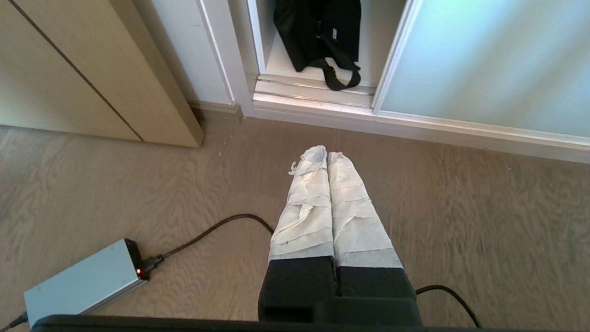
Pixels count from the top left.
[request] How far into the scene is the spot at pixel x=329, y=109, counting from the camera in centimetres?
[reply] 79.3 centimetres
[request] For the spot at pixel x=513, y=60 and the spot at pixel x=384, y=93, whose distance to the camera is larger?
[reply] the spot at pixel x=384, y=93
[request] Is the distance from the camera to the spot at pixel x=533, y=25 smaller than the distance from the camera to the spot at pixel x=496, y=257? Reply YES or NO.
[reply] YES
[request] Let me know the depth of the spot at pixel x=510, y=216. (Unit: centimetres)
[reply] 73.9 centimetres
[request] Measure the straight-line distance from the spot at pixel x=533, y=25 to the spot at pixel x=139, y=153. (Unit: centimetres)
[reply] 91.2 centimetres
